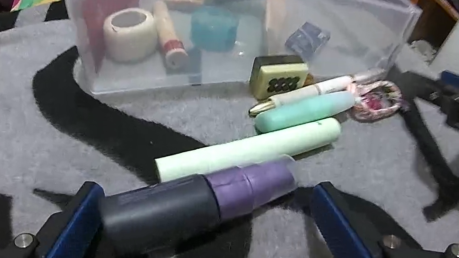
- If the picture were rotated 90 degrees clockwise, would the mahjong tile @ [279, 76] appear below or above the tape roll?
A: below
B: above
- A
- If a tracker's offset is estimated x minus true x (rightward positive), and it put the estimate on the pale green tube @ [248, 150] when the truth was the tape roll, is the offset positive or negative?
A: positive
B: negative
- A
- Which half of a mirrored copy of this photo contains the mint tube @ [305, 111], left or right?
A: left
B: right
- A
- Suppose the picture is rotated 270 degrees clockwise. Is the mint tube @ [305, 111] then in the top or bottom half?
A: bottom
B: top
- B
